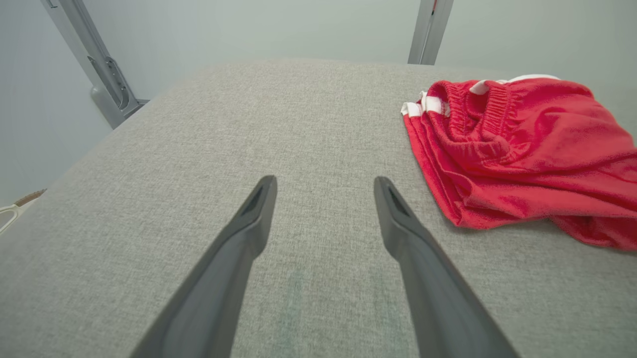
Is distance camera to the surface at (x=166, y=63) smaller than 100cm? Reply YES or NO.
YES
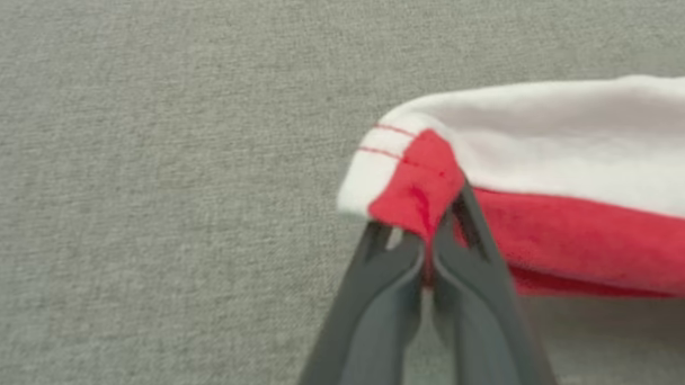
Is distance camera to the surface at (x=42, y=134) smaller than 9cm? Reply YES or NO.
NO
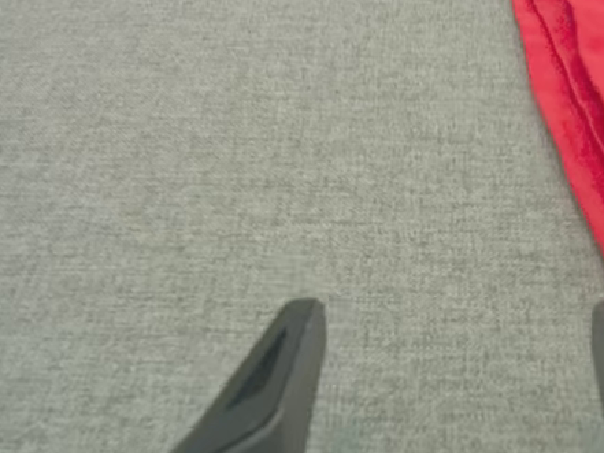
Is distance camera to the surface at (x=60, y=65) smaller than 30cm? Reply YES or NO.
YES
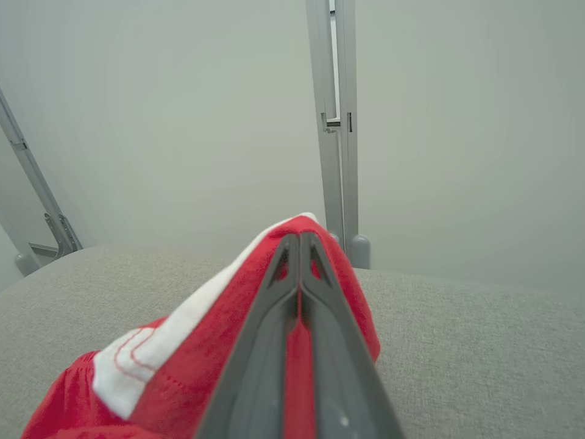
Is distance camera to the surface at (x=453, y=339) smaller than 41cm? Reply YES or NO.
YES
